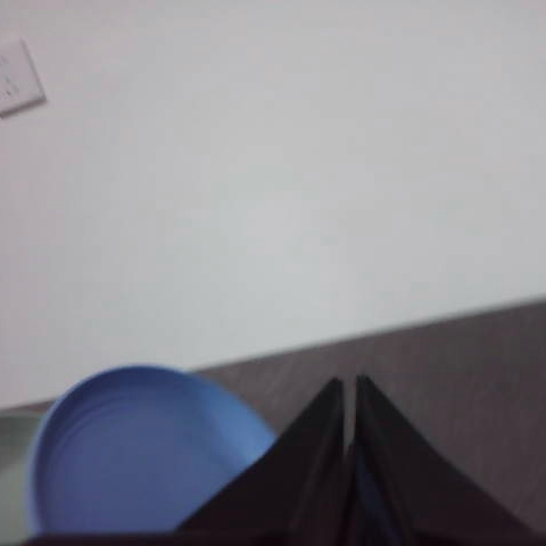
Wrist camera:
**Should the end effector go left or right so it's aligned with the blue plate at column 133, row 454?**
Left

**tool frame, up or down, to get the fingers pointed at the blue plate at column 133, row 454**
Down

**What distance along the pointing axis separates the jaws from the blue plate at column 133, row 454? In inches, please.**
Approx. 6.7 inches

